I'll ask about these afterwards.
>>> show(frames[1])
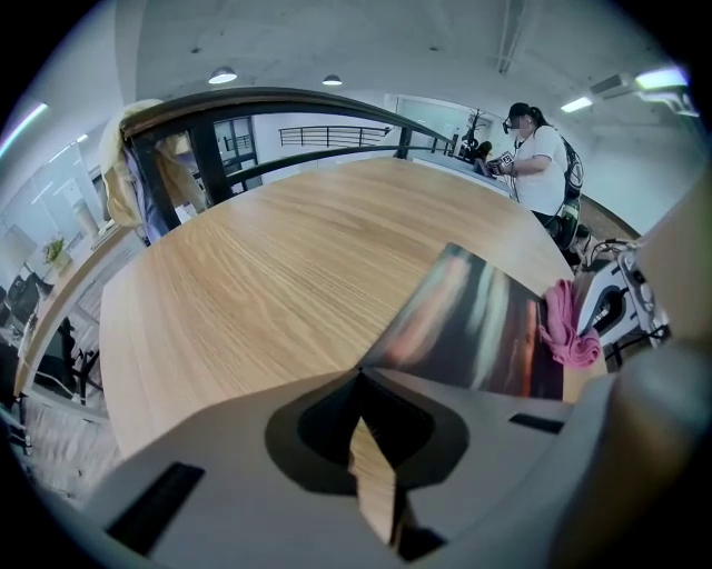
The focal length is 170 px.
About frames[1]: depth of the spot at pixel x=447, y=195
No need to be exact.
It's roughly 400 mm from the lens.
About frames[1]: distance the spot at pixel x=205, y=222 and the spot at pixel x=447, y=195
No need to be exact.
Looks like 572 mm.
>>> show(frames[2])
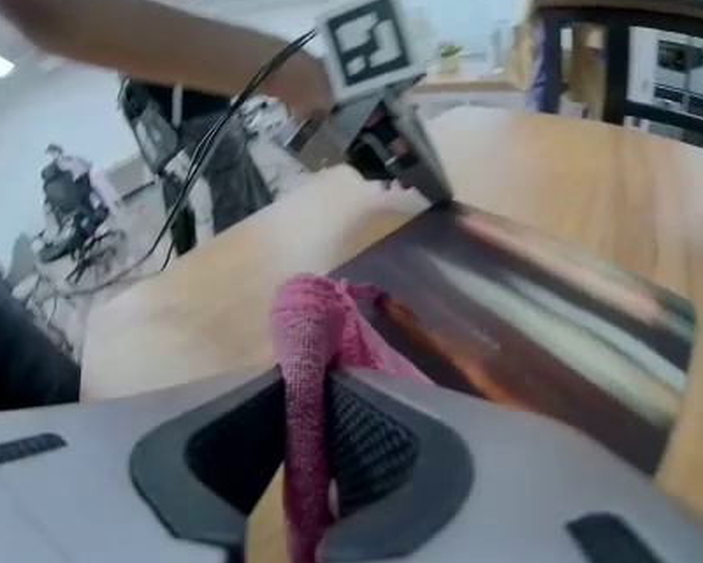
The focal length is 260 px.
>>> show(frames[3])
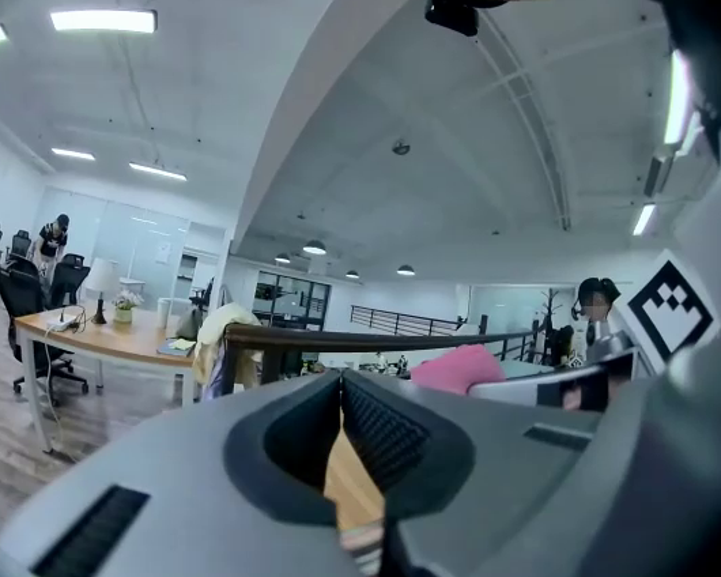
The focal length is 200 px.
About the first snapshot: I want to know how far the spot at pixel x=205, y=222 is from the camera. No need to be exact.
Roughly 234 mm from the viewpoint.
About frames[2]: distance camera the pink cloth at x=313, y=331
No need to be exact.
Somewhere near 103 mm.
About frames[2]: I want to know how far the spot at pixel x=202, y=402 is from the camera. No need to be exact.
67 mm or so.
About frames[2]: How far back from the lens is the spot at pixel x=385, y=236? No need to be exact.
It's about 245 mm away.
